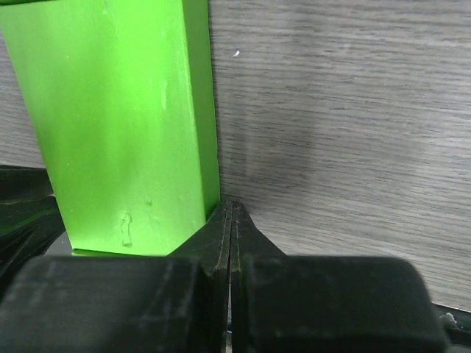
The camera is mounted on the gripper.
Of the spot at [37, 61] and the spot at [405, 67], the spot at [405, 67] is lower.
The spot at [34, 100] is 3.3 centimeters above the work surface.
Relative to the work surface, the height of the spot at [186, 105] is 2.7 centimeters.
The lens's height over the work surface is 12.8 centimeters.
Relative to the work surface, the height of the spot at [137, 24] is 2.9 centimeters.
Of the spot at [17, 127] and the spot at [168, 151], the spot at [168, 151] is higher.
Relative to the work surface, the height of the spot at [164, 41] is 2.8 centimeters.
